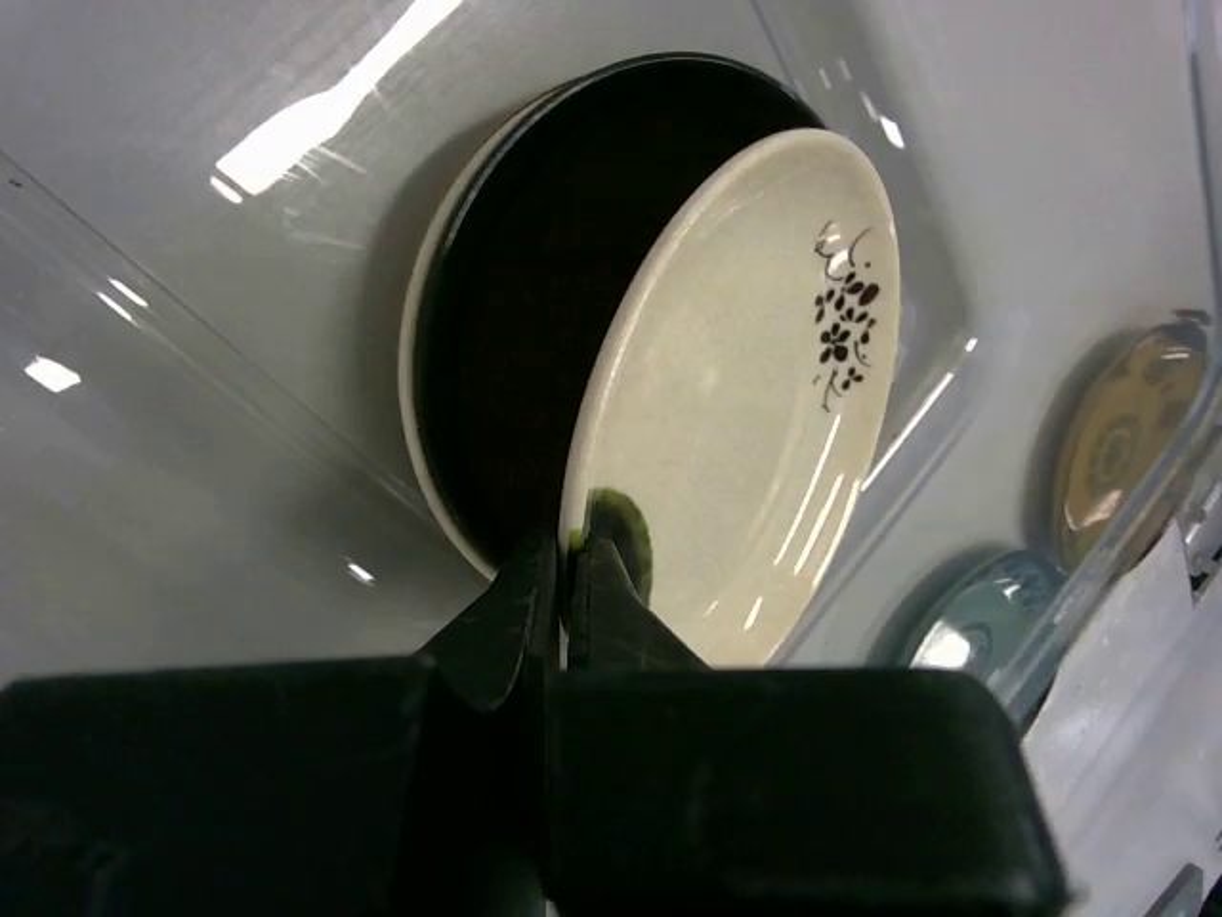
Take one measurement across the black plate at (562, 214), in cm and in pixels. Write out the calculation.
True size ≈ 12.3 cm
Opposite edges: (434, 476), (709, 56)
Size in pixels = √((709 − 434)² + (476 − 56)²) = 502 px
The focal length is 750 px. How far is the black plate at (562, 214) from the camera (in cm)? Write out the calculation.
Depth = focal length × true size / size in pixels = 750 × 12.3 / 502 = 18.4 cm
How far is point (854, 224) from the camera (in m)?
0.183
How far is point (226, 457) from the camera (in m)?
0.181
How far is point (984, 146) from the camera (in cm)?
29.1
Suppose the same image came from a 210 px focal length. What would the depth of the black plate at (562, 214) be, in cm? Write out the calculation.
Depth = focal length × true size / size in pixels = 210 × 12.3 / 502 = 5.1 cm
